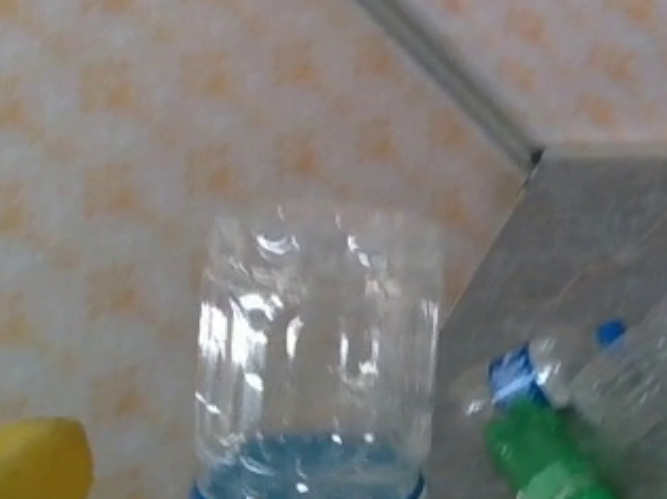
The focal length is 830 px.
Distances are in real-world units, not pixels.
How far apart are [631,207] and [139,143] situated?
1.541ft

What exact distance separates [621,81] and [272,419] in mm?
664

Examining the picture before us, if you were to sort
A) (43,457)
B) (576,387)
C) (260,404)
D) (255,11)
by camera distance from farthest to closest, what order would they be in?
(255,11) > (576,387) > (260,404) > (43,457)

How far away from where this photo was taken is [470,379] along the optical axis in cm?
70.7

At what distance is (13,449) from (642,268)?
684 mm

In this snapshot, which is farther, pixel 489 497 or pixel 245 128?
pixel 245 128

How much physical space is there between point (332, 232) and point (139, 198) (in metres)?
0.62

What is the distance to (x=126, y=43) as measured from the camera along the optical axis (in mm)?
793

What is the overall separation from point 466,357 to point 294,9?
1.302ft

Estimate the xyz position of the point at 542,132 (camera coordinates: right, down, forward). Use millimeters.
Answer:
(249, -138, 960)

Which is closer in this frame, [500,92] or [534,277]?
[534,277]

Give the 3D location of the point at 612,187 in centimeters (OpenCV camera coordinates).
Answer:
(27.9, -6.0, 80.2)

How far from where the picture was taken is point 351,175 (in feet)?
2.97

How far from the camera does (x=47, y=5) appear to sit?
29.95 inches

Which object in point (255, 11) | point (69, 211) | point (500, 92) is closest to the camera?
point (69, 211)

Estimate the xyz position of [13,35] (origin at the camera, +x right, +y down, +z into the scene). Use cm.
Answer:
(-27.6, -18.9, 75.2)

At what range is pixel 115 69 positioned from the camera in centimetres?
79.1

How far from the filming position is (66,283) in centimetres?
79.2

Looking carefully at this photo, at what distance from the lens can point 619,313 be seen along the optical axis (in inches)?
27.39

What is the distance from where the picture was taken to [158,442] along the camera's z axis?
0.84 meters

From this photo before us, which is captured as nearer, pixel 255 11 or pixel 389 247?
pixel 389 247

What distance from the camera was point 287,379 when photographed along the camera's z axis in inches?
8.52

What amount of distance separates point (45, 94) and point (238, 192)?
19.9 centimetres
